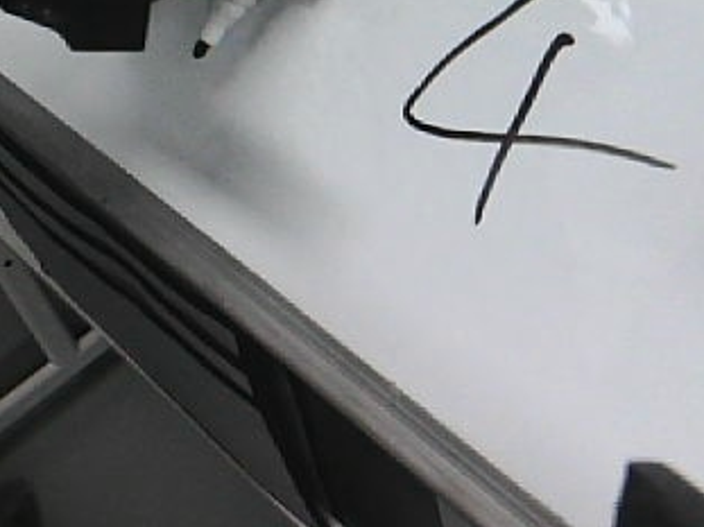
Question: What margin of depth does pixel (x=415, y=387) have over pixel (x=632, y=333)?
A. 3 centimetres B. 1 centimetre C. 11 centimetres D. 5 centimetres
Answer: D.

